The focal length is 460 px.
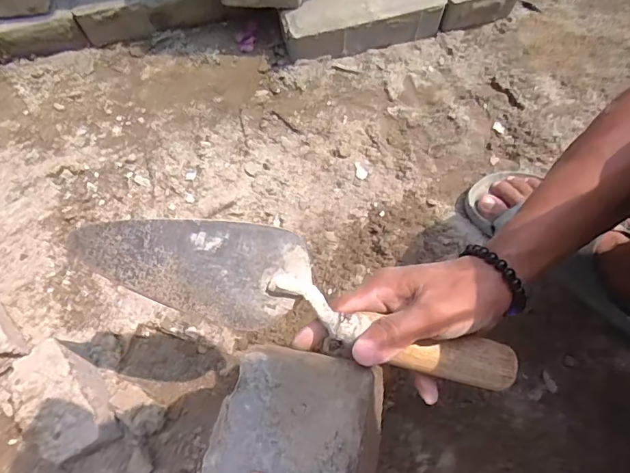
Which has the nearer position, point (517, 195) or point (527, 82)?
point (517, 195)

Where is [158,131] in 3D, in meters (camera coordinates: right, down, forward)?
(-0.203, -0.136, 0.604)

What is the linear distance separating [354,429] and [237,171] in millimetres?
377

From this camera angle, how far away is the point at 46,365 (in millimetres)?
430

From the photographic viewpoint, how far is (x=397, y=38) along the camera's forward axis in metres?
0.631

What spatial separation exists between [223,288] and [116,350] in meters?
0.229

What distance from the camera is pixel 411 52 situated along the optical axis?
2.084ft

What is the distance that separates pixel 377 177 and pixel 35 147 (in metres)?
0.435

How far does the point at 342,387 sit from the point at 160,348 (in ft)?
0.900

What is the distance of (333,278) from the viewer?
53.3 centimetres

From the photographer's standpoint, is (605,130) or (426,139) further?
(426,139)

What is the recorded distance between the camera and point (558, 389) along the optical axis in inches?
19.30

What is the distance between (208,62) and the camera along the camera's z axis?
0.634 metres

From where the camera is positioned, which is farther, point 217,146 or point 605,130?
point 217,146

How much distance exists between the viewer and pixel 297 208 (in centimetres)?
56.4

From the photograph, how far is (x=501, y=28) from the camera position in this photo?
25.74 inches

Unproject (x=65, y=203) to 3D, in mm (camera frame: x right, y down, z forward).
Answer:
(-307, -41, 573)

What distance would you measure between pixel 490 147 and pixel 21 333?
1.983 feet

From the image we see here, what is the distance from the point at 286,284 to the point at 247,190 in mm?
262

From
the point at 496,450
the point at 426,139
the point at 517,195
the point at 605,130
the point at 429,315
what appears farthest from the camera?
the point at 426,139

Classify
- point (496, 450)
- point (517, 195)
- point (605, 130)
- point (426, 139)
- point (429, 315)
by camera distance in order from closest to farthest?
point (429, 315) → point (605, 130) → point (496, 450) → point (517, 195) → point (426, 139)

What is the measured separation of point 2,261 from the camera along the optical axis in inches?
21.47

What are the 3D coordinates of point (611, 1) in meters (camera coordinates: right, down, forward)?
(0.434, -0.343, 0.680)
